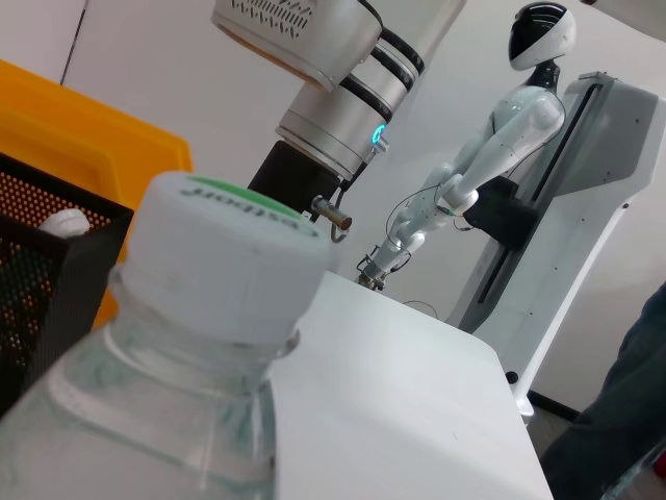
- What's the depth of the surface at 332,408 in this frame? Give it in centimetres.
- 43.5 cm
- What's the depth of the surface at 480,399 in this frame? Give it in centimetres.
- 56.0 cm
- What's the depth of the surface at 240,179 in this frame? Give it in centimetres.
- 78.7 cm
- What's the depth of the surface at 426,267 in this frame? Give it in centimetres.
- 217.5 cm
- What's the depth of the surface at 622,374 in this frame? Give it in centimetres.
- 141.0 cm
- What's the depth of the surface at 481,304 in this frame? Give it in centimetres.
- 194.8 cm
